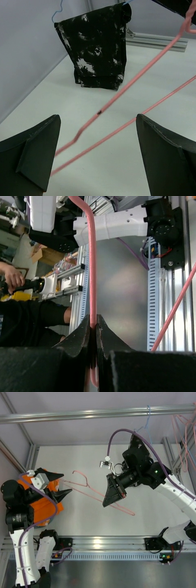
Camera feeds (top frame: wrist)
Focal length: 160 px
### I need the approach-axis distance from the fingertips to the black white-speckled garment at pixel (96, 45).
About 41.0 centimetres along the axis.

